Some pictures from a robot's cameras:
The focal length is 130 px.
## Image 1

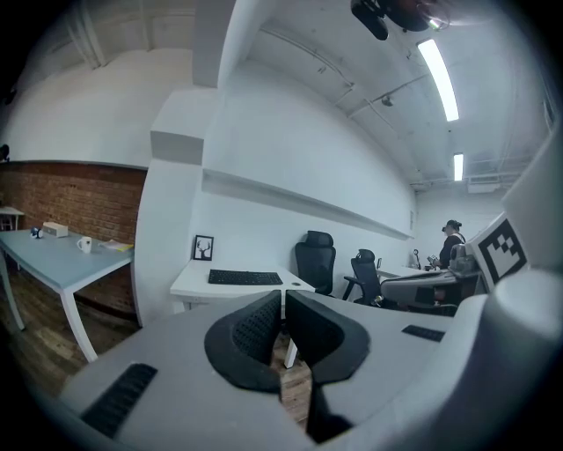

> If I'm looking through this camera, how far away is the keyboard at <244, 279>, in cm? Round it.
68
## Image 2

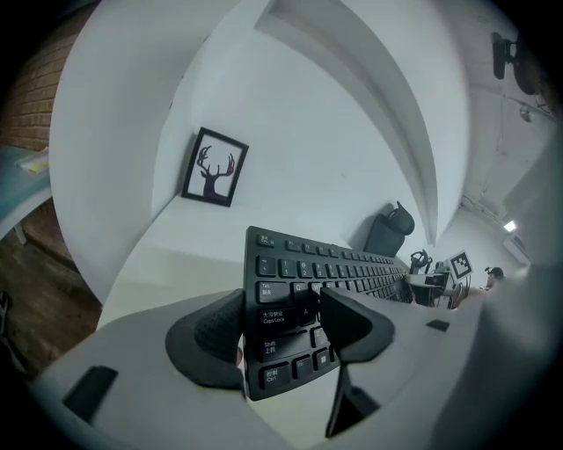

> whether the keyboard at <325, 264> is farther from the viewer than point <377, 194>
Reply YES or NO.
NO
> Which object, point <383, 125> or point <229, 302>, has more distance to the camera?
point <383, 125>
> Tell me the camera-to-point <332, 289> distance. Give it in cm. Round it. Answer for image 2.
10
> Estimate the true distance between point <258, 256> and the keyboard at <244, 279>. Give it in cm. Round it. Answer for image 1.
47
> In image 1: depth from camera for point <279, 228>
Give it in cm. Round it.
124
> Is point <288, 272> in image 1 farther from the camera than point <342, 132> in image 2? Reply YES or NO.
YES
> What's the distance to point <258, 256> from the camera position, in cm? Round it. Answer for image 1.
115
